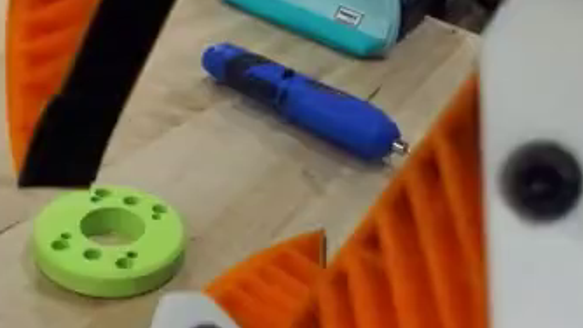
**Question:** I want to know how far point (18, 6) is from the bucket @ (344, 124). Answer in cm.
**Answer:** not in view

**Question:** Tell me which of point (522, 154) and the screwdriver @ (299, 88) sits nearer to the lens.
**Answer:** point (522, 154)

